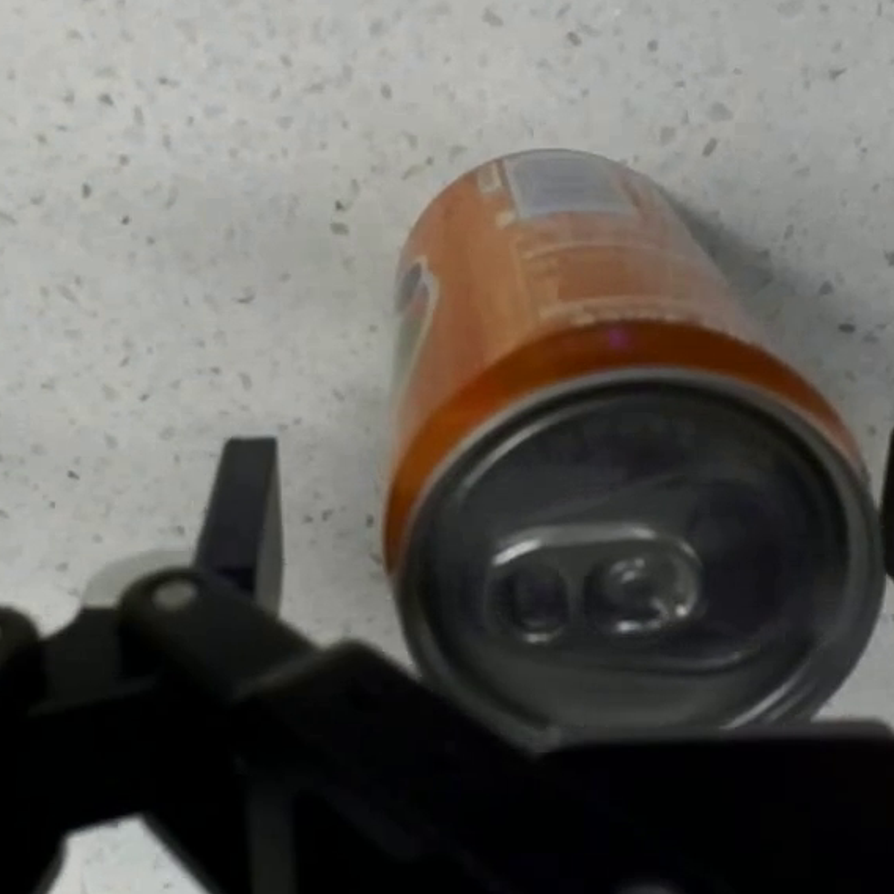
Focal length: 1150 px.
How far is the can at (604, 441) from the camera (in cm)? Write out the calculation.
True size ≈ 4.9 cm
Edge pixels: (391, 465), (837, 416)
Apparent size = √((837 - 391)² + (465 - 416)²) = 449 px
Distance = focal length × true size / apparent size = 1150 × 4.9 / 449 = 12.6 cm
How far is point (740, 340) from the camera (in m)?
0.13
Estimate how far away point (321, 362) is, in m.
0.23
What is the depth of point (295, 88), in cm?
21.1
